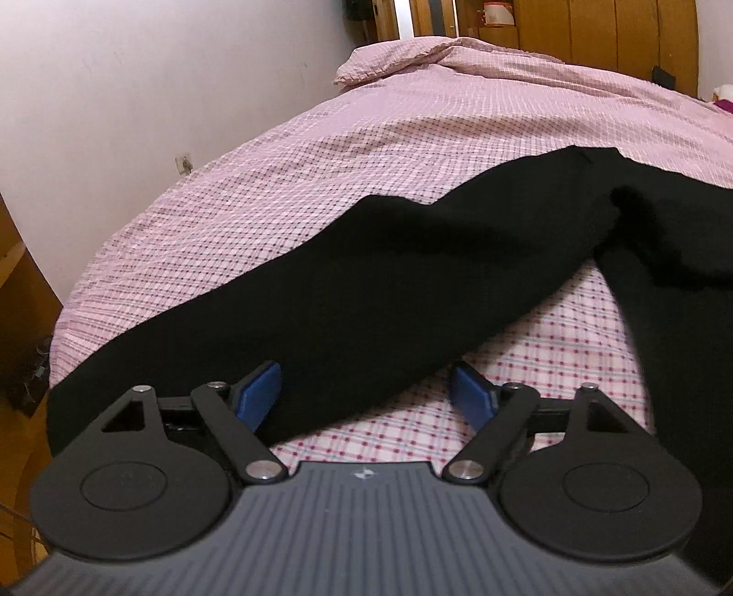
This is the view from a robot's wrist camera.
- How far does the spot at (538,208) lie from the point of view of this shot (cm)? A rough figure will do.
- 21 centimeters
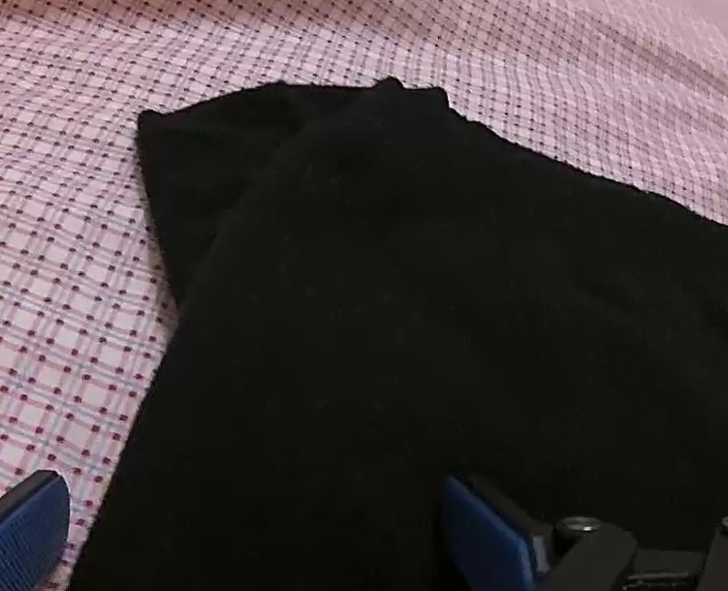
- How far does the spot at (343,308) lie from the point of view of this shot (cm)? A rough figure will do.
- 18 centimeters
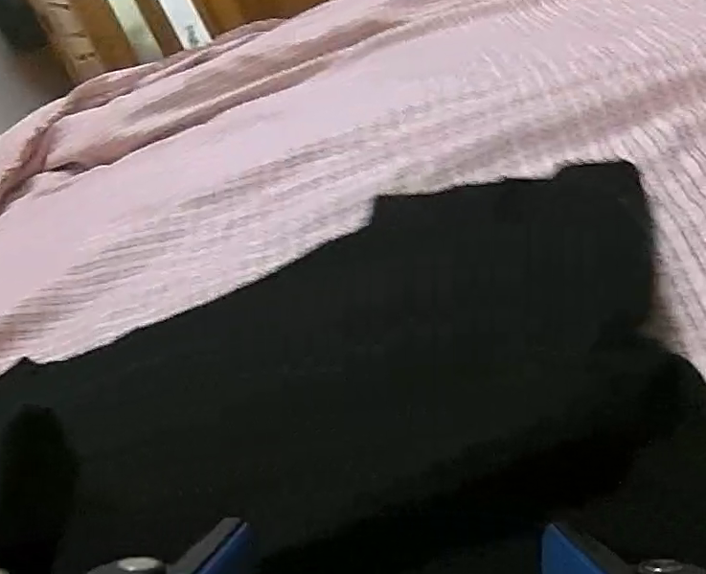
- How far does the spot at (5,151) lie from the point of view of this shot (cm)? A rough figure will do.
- 112 centimeters
